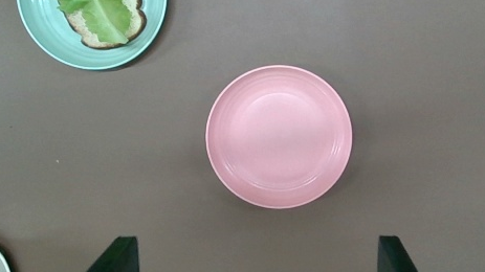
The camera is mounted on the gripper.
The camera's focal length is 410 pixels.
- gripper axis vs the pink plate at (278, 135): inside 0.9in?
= Nope.
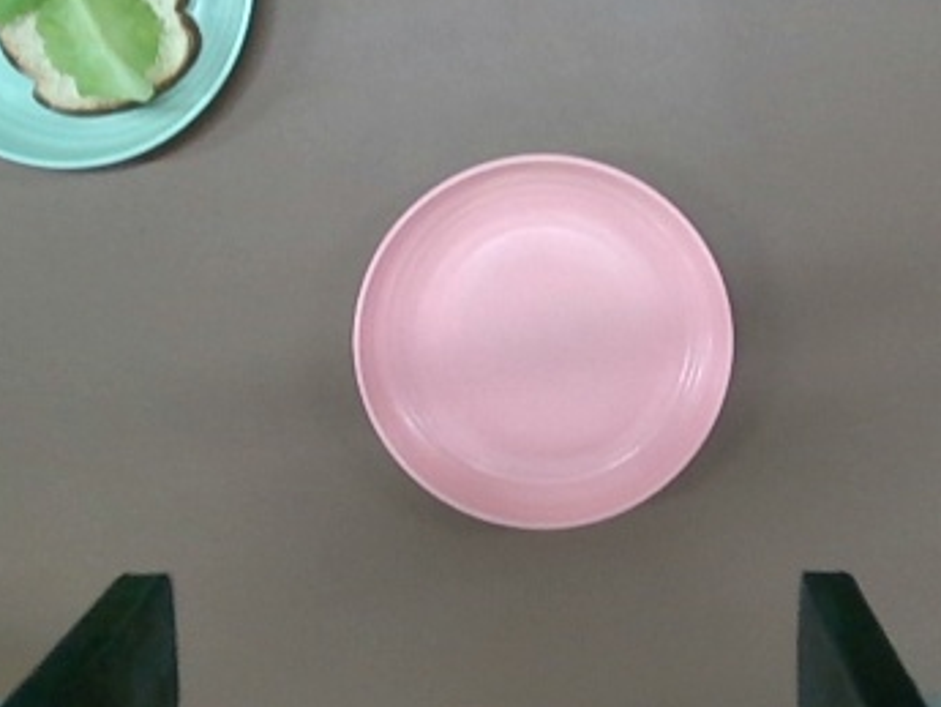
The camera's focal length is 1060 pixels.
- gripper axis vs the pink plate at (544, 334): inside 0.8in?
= Nope.
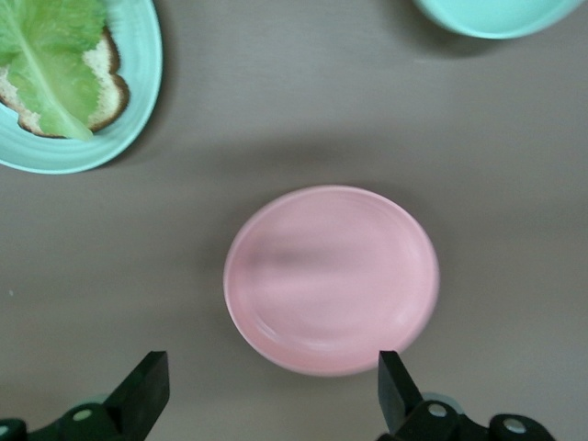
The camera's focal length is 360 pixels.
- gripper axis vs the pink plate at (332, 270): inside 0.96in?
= Nope.
